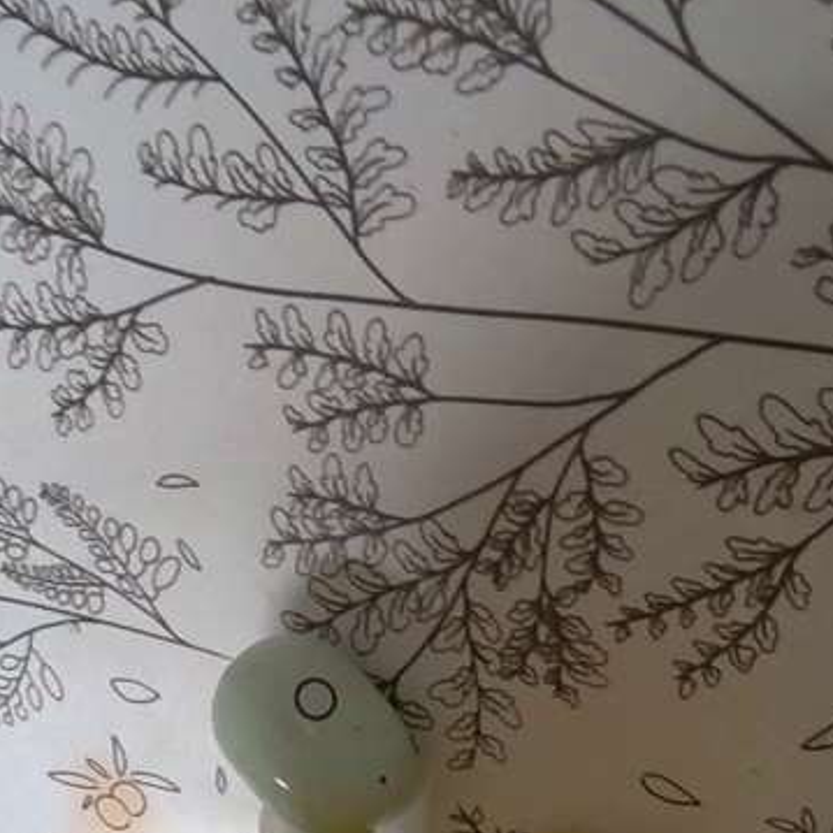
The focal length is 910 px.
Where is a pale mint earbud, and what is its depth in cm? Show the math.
Location: (309, 734)
Edge pixels: (243, 651), (378, 822)
Apparent size = sqrt((378 - 243)**2 + (822 - 651)**2) = 218 px
True size ~ 2.2 cm
Depth = focal length * true size / apparent size = 910 * 2.2 / 218 = 9.2 cm
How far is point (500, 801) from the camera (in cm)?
9.3
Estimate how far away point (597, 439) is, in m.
0.079
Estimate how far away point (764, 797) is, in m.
0.083
